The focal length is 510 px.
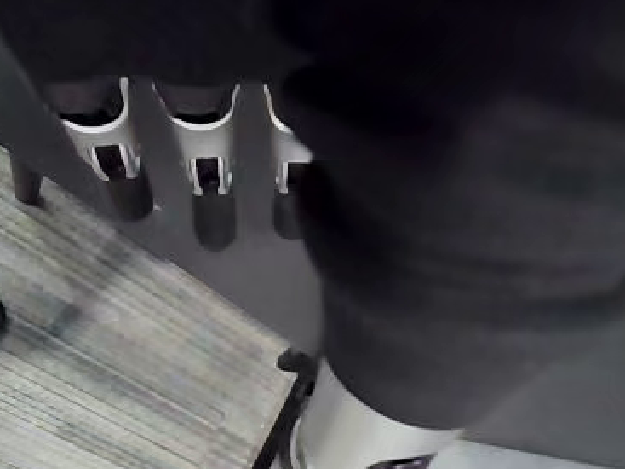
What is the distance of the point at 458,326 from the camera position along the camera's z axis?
0.062m

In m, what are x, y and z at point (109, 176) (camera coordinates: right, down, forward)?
(-0.060, -0.017, 0.152)

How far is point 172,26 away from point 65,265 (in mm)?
614

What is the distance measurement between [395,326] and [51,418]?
640 millimetres

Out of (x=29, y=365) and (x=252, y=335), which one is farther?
(x=252, y=335)

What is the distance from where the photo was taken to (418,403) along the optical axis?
76 millimetres

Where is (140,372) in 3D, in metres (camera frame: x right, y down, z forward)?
(-0.222, 0.178, 0.634)

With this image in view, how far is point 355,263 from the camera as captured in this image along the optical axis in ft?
0.209

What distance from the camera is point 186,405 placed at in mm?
658

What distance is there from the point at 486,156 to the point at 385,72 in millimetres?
12

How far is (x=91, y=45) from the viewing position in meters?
0.071

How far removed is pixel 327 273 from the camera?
68 mm

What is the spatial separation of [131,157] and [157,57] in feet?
0.289

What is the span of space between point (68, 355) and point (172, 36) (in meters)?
0.621

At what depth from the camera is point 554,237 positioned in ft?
0.172

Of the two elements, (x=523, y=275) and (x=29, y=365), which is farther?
(x=29, y=365)

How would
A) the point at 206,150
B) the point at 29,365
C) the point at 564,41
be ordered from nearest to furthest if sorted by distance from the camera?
the point at 564,41, the point at 206,150, the point at 29,365

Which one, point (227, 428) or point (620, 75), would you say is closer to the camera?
point (620, 75)

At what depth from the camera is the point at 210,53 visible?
65 mm

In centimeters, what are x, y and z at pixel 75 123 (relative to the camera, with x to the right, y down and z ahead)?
(-6.7, -3.1, 14.8)

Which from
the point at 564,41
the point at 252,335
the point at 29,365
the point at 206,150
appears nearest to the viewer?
the point at 564,41

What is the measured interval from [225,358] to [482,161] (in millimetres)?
684

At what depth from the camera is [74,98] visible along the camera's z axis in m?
0.119
